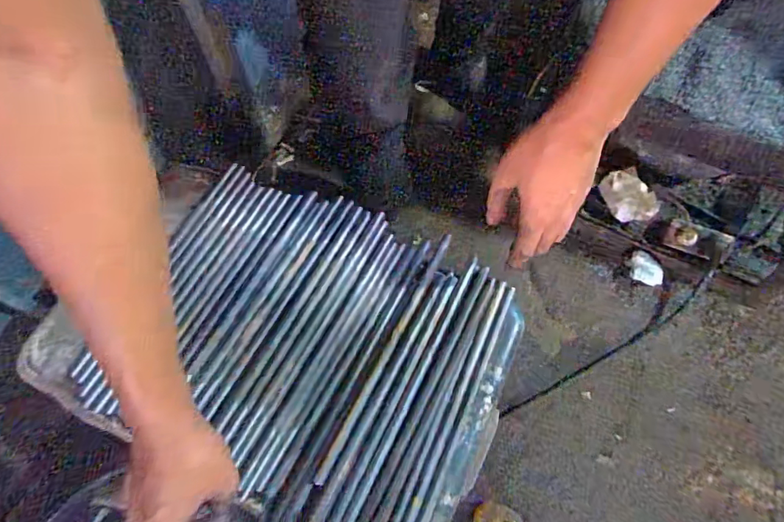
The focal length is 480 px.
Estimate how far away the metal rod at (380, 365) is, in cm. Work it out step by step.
Edge pixels: (445, 236), (316, 486)
True size ≈ 29.9 cm
Apparent size = √((445 − 316)² + (486 − 236)²) = 281 px
Distance from the camera = focal length × true size / apparent size = 480 × 29.9 / 281 = 51.1 cm
